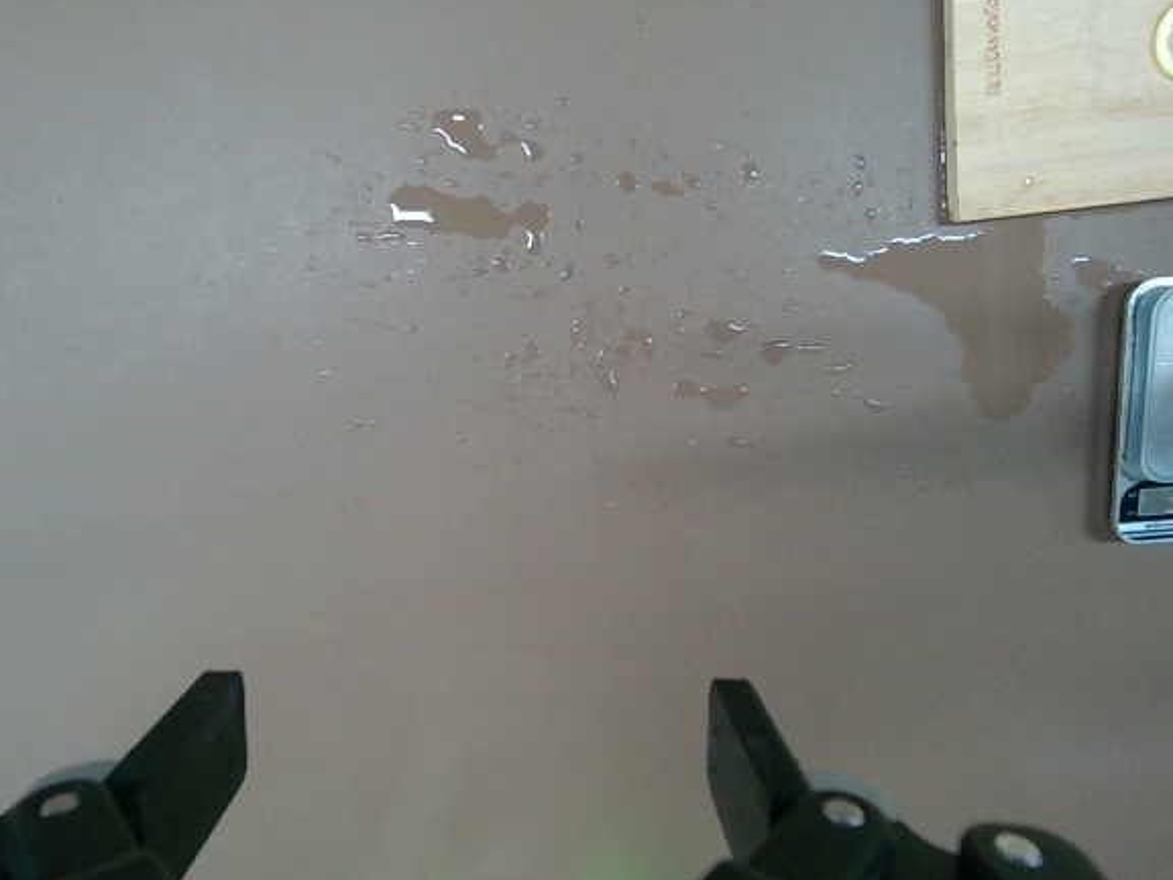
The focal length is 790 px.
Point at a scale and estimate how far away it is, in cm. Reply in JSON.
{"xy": [1143, 447], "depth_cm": 57.7}
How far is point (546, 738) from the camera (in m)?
0.661
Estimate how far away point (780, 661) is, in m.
0.648
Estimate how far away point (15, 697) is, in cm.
65.3
